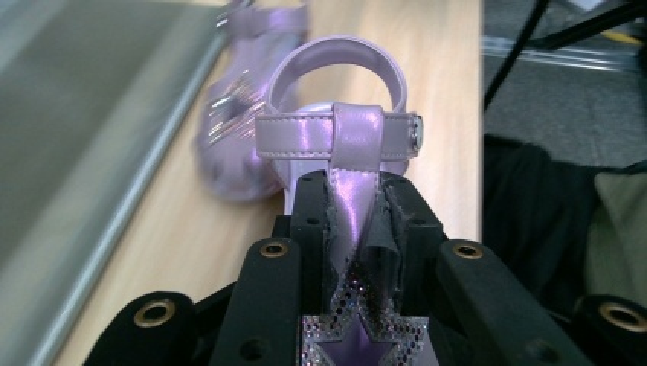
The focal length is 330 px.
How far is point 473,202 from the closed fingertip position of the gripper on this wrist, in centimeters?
13.1

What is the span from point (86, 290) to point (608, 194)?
0.448 metres

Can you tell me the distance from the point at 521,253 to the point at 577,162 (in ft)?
2.819

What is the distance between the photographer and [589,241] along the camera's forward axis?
0.322 metres

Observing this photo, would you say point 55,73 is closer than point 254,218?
No

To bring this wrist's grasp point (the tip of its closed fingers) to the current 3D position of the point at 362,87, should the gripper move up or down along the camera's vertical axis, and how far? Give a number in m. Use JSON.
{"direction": "up", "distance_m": 0.084}

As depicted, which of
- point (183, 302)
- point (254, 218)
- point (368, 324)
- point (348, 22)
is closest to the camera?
point (183, 302)

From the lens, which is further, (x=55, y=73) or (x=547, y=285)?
(x=547, y=285)

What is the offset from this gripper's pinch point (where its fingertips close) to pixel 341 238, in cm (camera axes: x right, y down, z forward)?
(-0.5, 0.8, -2.1)

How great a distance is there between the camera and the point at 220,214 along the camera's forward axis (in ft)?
0.707

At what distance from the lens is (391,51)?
0.283 m

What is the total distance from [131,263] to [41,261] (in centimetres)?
5.5

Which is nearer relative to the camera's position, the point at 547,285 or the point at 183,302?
the point at 183,302

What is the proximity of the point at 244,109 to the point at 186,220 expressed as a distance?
8.2 centimetres

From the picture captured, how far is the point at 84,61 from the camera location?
0.952 feet

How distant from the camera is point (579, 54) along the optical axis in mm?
1174

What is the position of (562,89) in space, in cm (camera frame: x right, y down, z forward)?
(80.2, -31.7, 110.4)

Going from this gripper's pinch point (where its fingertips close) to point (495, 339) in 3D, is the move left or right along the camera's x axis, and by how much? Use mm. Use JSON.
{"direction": "right", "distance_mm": 16}

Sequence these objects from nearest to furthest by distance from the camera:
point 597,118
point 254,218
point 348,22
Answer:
point 254,218, point 348,22, point 597,118

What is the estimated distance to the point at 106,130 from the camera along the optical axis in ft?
0.822

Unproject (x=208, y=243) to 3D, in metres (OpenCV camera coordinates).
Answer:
(-0.072, 0.037, 0.206)

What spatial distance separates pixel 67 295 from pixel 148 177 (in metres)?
0.082

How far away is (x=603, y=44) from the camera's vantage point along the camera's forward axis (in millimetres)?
1176

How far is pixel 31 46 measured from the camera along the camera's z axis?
0.996 ft

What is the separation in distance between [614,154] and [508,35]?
571 mm

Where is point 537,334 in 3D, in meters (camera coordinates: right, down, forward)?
(0.032, 0.023, 0.050)

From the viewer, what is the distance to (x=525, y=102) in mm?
1083
